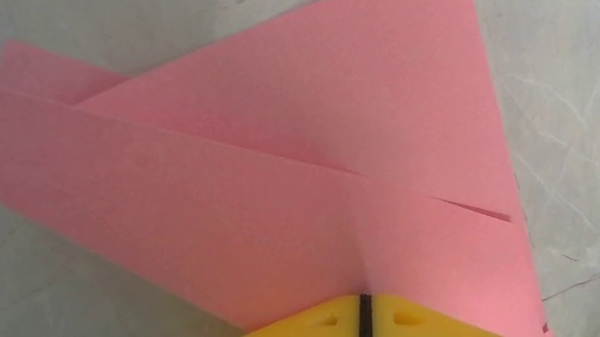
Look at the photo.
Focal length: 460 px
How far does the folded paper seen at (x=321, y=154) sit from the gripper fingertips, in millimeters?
Around 36 millimeters, I'd say.

